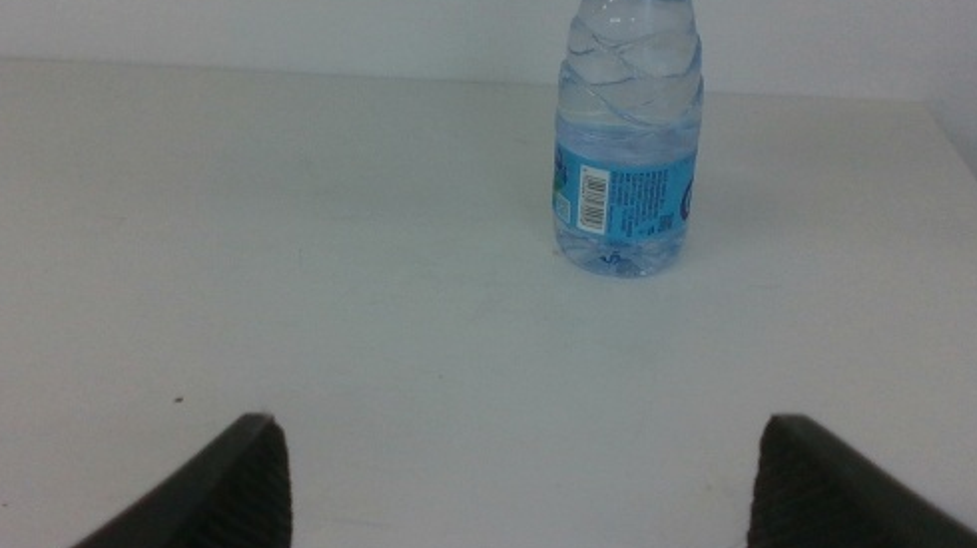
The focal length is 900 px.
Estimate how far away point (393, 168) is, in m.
0.533
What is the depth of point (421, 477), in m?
0.317
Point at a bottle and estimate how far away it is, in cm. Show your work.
Position in the image: (631, 84)
Opposite edges: (559, 80), (702, 91)
Span in pixels = sqrt((702 - 559)**2 + (91 - 80)**2) = 143 px
Real span ~ 6.1 cm
Depth = focal length * real span / span in pixels = 900 * 6.1 / 143 = 38.4 cm
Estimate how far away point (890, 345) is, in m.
0.379
